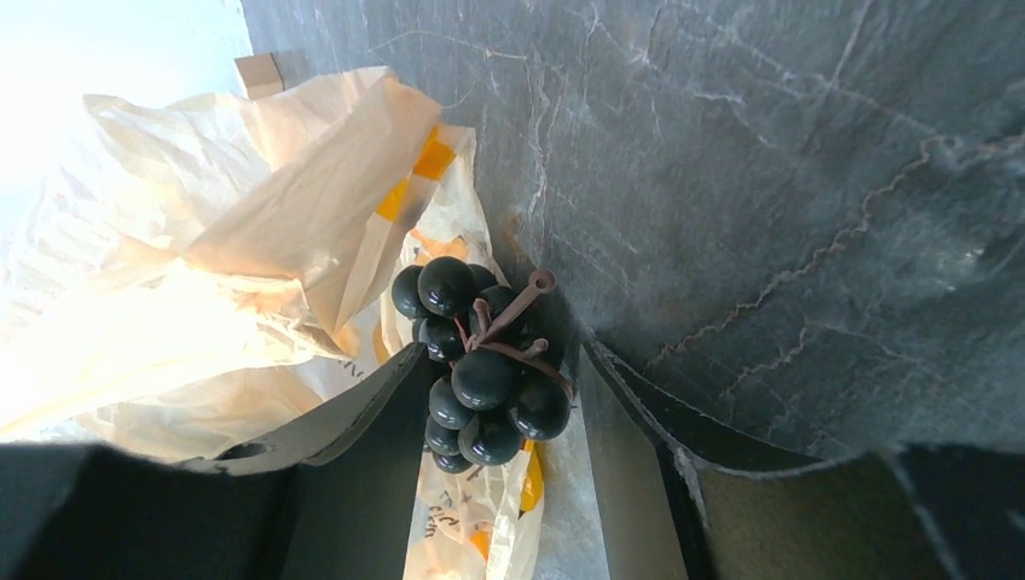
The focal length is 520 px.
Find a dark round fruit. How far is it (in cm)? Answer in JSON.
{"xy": [446, 289], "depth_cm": 16.9}
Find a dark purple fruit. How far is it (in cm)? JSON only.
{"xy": [411, 308], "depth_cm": 17.8}
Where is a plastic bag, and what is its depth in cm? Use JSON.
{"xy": [208, 242], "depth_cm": 12.0}
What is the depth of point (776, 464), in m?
0.066
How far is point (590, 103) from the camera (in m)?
0.115
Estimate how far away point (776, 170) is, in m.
0.083
